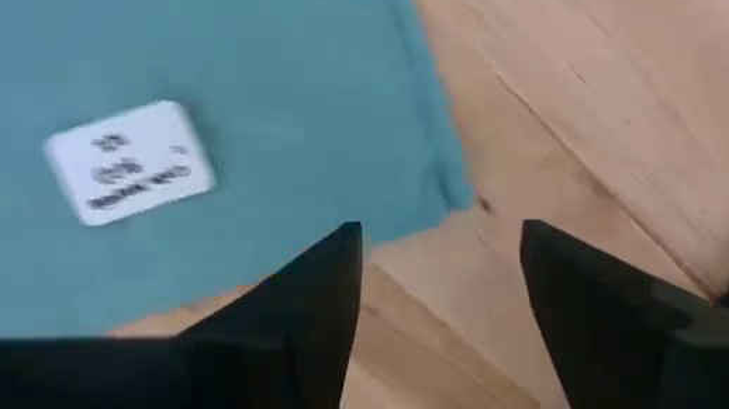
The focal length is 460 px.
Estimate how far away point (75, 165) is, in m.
0.161
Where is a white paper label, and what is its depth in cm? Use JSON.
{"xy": [130, 163], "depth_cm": 16.3}
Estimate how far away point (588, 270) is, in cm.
7.6
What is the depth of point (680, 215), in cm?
19.6
